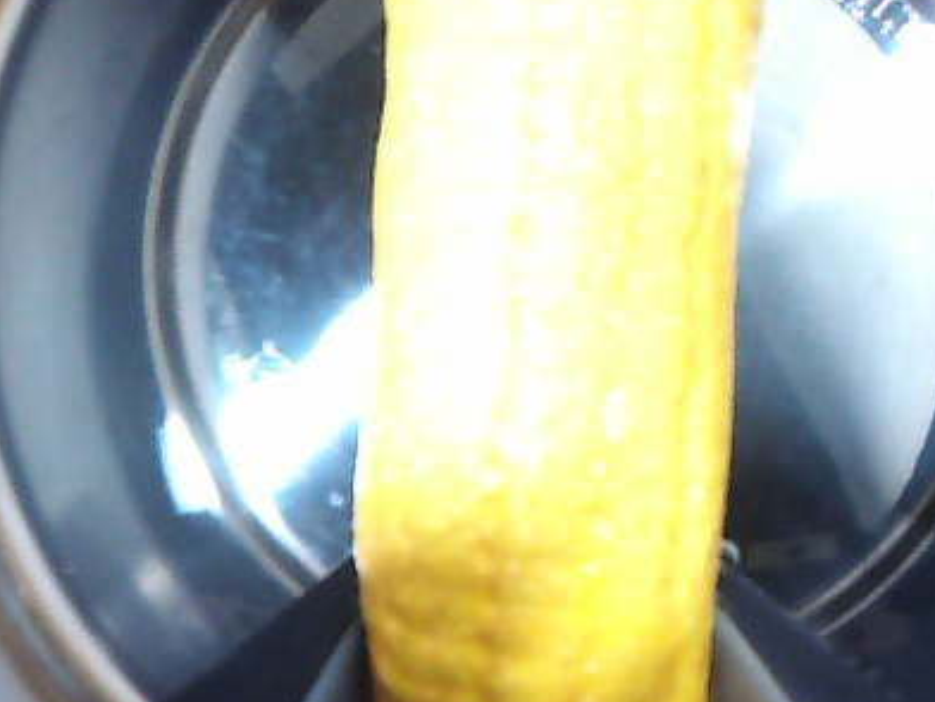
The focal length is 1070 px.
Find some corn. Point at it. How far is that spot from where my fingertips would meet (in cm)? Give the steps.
Where the fingertips would meet: pixel (547, 572), depth ≈ 13.4 cm
Corn: pixel (559, 297), depth ≈ 9.8 cm
Ahead = object depth - fingertip depth = 9.8 - 13.4 = -3.6 cm
Right of the fingertips ≈ 0.1 cm
Down from the fingertips ≈ -3.2 cm
Total distance = sqrt(ahead^2 + right^2 + down^2) = sqrt((-3.6)^2 + 0.1^2 + (-3.2)^2) = 4.8 cm
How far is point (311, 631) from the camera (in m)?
0.108
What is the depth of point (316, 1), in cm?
17.5
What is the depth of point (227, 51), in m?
0.173
